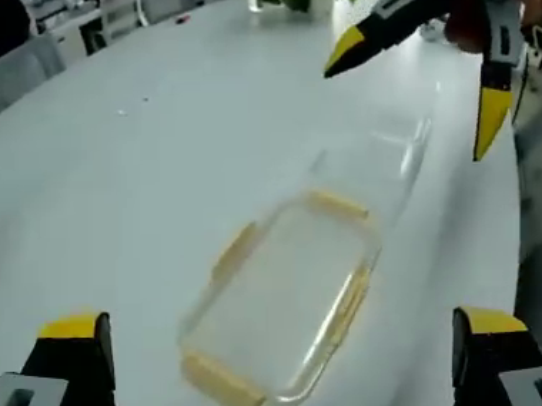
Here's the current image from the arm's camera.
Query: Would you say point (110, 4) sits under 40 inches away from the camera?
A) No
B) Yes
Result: A)
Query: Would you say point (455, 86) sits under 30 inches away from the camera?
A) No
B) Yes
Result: B)
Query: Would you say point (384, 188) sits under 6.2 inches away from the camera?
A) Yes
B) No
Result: B)
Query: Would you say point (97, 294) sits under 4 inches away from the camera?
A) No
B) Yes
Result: A)
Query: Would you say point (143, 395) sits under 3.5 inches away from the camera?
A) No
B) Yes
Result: A)
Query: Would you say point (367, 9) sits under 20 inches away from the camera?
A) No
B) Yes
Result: A)
